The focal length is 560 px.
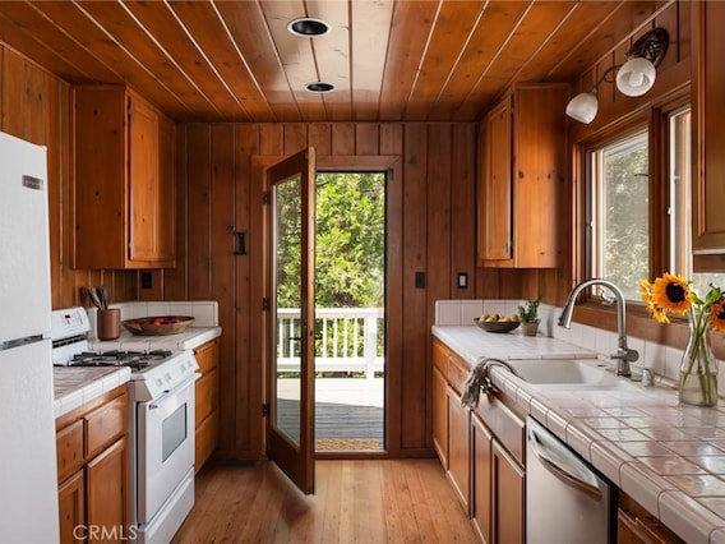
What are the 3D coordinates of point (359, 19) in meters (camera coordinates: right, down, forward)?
(-0.01, -1.00, 2.24)

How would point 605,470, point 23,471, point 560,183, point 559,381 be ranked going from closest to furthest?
point 605,470
point 23,471
point 559,381
point 560,183

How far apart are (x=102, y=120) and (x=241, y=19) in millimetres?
1315

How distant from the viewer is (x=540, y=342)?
298 centimetres

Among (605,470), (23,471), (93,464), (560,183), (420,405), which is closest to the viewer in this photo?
(605,470)

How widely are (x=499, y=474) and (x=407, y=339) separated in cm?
176

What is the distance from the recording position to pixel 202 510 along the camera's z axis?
10.3ft

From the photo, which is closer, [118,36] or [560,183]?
[118,36]

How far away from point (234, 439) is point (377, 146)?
2.25 meters

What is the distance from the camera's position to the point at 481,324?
3489 mm

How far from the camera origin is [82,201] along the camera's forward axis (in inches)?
124

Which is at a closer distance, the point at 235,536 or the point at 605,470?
the point at 605,470

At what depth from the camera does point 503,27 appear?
2283 millimetres

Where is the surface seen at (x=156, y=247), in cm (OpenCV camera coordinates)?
(-128, -16, 355)

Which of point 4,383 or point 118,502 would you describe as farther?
point 118,502

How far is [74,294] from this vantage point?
3.10 metres

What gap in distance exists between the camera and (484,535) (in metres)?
2.44

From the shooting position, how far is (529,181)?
10.0 feet

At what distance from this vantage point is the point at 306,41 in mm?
2459

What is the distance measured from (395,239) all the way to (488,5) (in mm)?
1953

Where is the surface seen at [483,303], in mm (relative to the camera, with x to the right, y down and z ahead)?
(839, 218, 3887)

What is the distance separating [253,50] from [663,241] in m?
1.94

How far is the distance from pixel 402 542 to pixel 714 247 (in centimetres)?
208
